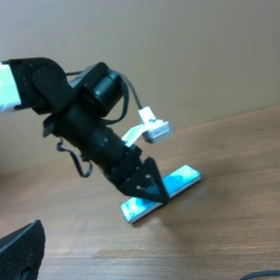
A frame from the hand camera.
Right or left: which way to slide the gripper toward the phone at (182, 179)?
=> right
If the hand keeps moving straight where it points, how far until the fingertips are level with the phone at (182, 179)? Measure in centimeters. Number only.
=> 30.2
